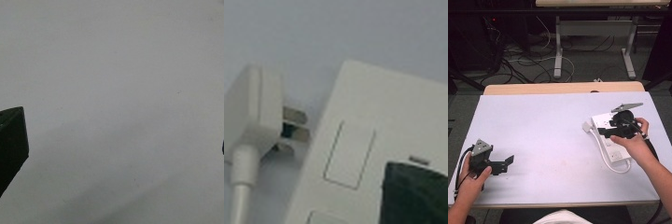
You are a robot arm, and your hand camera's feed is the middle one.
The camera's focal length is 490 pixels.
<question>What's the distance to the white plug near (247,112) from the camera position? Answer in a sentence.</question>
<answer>The range from the camera to the white plug near (247,112) is 7.8 inches.</answer>
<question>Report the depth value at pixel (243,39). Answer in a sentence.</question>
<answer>From where the picture was taken, pixel (243,39) is about 10.5 inches away.</answer>
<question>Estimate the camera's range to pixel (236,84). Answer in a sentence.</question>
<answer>Pixel (236,84) lies at roughly 8.6 inches from the camera.</answer>
